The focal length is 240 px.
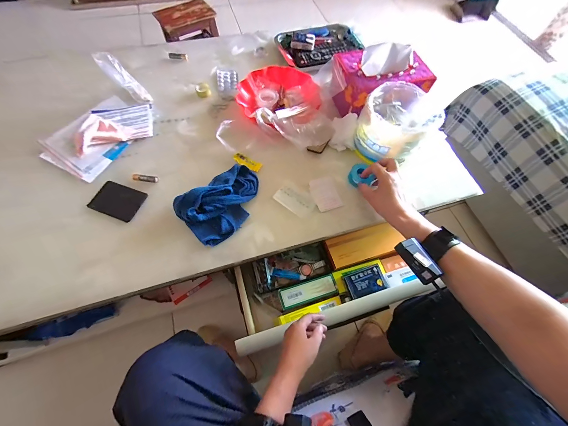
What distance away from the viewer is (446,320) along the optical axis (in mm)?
514

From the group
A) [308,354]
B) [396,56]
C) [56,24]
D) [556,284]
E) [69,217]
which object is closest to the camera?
[308,354]

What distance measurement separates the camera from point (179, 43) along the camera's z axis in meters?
0.72

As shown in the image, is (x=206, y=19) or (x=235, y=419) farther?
(x=206, y=19)

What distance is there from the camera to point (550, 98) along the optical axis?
76.2 centimetres

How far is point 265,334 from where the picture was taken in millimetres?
523

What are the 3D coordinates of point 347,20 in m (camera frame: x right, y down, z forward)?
(0.551, -1.657, 2.067)

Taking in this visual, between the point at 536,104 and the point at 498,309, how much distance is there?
0.84 meters

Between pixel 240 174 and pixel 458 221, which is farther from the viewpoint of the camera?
pixel 458 221

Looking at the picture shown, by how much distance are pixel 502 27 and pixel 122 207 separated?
2.76 meters

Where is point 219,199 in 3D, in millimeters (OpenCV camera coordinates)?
(-124, -25, 458)

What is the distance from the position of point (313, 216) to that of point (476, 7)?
247.9 cm

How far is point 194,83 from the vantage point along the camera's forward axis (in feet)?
2.13

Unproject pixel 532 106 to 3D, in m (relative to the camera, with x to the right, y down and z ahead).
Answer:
(0.784, -0.337, 0.756)

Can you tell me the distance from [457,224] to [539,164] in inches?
15.58

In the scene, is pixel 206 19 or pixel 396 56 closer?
pixel 396 56

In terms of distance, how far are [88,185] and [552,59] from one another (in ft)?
9.47

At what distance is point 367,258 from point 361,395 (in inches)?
11.50

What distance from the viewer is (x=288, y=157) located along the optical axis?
21.50 inches

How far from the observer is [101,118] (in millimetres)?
566

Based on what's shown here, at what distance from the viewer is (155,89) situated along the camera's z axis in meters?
0.62

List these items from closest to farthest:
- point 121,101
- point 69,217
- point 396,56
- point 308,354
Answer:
point 308,354, point 69,217, point 396,56, point 121,101

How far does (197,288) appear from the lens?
618 mm
